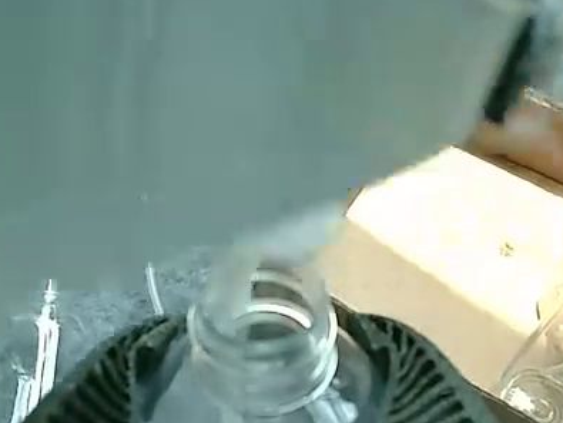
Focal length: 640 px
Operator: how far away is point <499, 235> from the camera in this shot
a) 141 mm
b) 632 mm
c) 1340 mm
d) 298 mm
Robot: d) 298 mm
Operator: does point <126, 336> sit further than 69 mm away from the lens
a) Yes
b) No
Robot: a) Yes
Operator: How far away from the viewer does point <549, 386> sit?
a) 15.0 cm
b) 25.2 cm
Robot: b) 25.2 cm
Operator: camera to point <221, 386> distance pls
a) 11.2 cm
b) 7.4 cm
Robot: a) 11.2 cm
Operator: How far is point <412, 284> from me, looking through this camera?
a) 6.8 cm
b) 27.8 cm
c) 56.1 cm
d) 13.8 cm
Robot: b) 27.8 cm
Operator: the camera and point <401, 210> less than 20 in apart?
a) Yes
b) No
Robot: a) Yes
